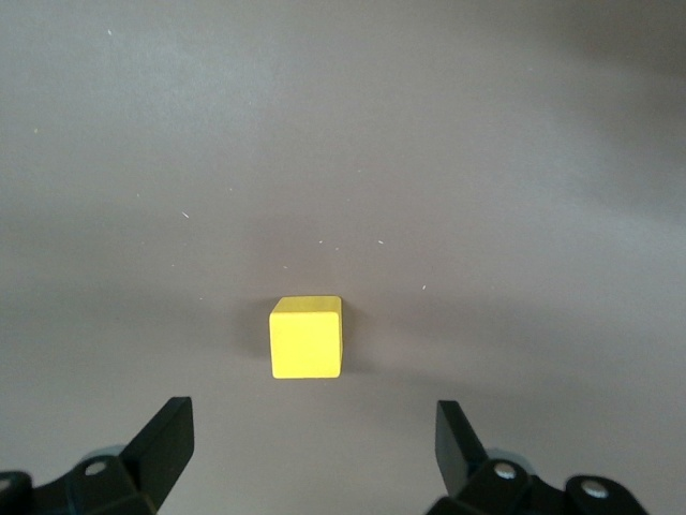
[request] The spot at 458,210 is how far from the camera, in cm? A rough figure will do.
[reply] The camera is 33 cm from the spot at 458,210.
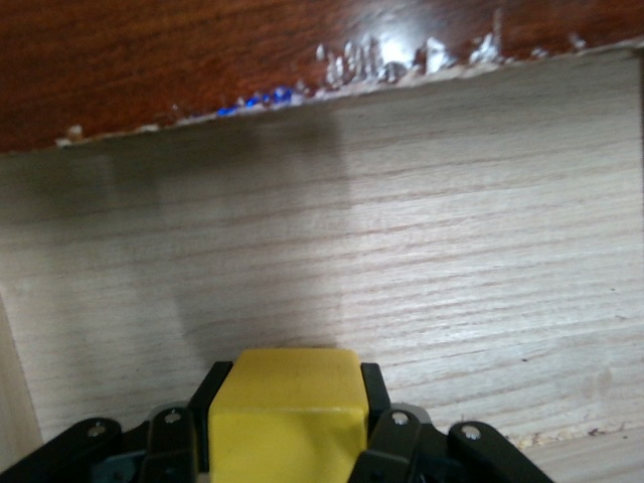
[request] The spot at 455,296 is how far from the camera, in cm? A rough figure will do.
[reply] The camera is 18 cm from the spot at 455,296.
